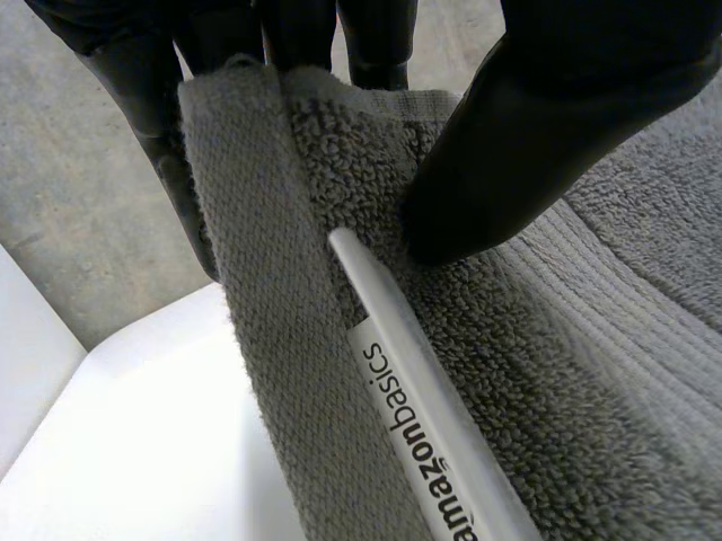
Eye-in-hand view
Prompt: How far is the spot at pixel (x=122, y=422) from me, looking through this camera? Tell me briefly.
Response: The estimated depth of the spot at pixel (x=122, y=422) from the camera is 32.8 centimetres.

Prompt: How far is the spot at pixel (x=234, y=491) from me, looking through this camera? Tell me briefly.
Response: The estimated depth of the spot at pixel (x=234, y=491) from the camera is 22.1 centimetres.

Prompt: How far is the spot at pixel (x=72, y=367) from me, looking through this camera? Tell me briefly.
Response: The estimated depth of the spot at pixel (x=72, y=367) from the camera is 46.7 centimetres.

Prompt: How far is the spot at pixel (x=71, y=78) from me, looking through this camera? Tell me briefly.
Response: The estimated depth of the spot at pixel (x=71, y=78) from the camera is 45.1 centimetres.

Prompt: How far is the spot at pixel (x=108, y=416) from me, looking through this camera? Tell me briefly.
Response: The estimated depth of the spot at pixel (x=108, y=416) from the camera is 34.3 centimetres.

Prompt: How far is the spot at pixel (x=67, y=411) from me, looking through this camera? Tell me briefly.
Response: The estimated depth of the spot at pixel (x=67, y=411) from the camera is 38.3 centimetres.

